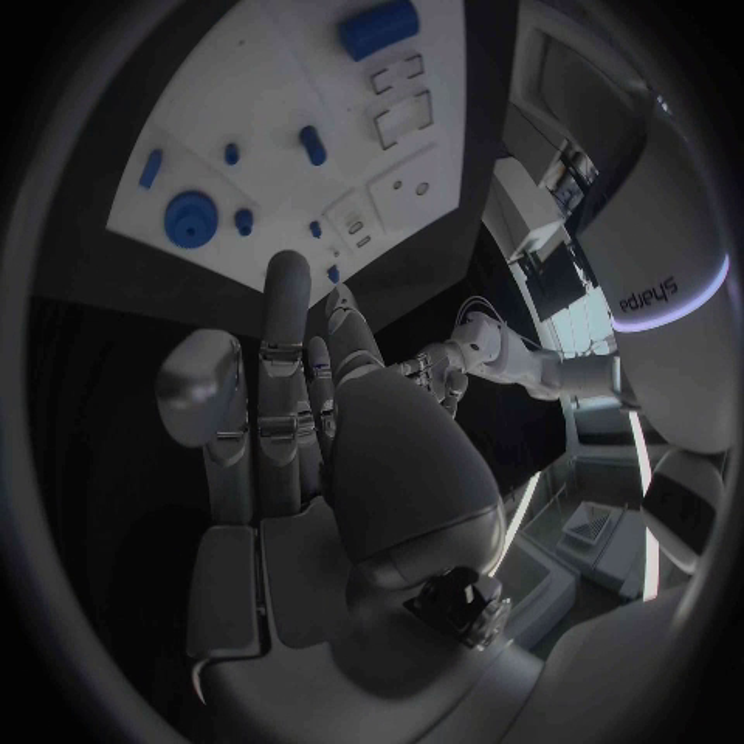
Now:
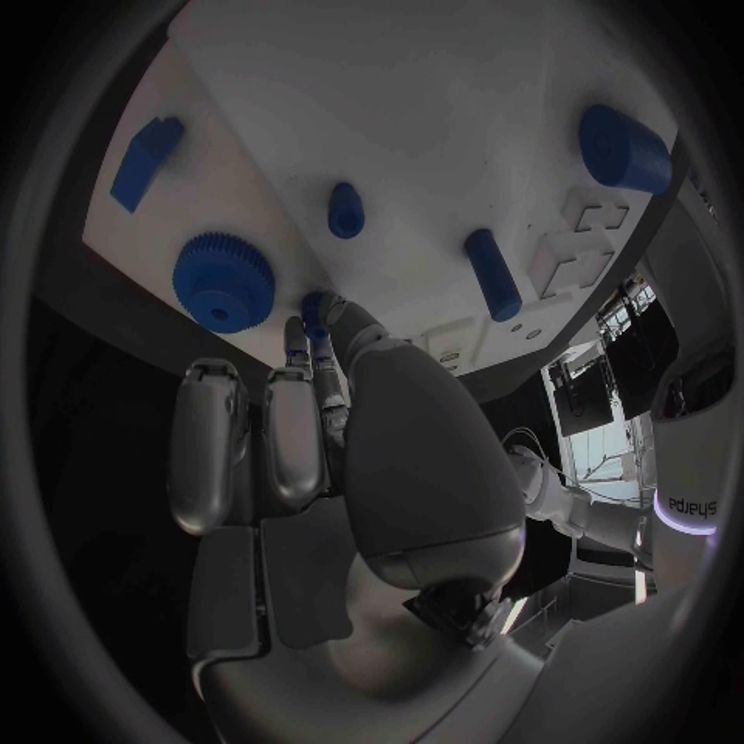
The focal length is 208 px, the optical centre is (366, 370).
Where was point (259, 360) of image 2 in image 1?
[221, 274]
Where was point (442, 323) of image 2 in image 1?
[331, 199]
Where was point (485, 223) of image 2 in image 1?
[306, 123]
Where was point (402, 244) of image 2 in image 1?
[267, 156]
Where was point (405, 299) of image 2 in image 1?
[287, 186]
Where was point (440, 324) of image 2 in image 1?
[331, 200]
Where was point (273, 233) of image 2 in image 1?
[209, 180]
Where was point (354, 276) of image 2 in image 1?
[252, 184]
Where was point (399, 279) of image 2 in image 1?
[276, 175]
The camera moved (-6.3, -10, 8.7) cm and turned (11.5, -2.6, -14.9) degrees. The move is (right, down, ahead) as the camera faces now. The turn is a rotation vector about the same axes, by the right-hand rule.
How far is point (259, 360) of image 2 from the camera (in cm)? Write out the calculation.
Match in image 1: (221, 274)
Lens distortion: too large to triangulate
Depth by eye ≈ 19.0 cm
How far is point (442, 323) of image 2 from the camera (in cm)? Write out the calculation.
Match in image 1: (331, 199)
Lens distortion: too large to triangulate
Depth by eye ≈ 18.4 cm
